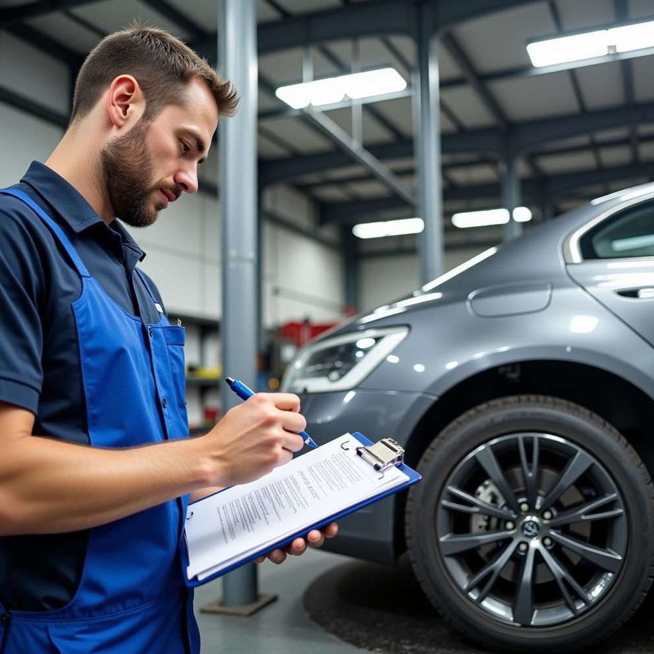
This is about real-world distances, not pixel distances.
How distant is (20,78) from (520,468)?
8.31 m

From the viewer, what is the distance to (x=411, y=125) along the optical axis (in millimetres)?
12021

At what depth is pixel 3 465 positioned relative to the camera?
84 cm

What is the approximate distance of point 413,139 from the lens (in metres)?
12.5

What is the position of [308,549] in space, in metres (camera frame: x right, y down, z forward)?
(-0.10, 1.14, 3.49)

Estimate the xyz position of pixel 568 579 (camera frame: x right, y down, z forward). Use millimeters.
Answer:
(691, 723, 1943)

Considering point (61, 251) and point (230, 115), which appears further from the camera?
point (230, 115)

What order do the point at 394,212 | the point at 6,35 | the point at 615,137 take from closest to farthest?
the point at 6,35, the point at 615,137, the point at 394,212

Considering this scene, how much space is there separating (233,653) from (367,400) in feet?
2.96

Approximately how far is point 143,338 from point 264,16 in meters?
7.81

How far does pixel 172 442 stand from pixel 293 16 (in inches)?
314

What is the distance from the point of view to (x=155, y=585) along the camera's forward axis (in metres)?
1.07

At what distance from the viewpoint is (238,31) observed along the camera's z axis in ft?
9.51

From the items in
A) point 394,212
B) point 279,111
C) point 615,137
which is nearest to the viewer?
point 279,111

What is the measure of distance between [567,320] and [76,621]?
162 centimetres

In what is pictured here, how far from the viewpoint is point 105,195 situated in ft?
3.77

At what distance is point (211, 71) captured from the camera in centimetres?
122

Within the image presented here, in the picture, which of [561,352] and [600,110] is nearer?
[561,352]

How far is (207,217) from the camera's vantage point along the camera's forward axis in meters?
12.4

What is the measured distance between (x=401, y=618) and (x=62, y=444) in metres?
1.84

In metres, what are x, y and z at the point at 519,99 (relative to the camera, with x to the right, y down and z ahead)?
(3.05, -3.61, 10.76)

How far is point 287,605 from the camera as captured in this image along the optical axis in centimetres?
261

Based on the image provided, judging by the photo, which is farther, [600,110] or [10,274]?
[600,110]
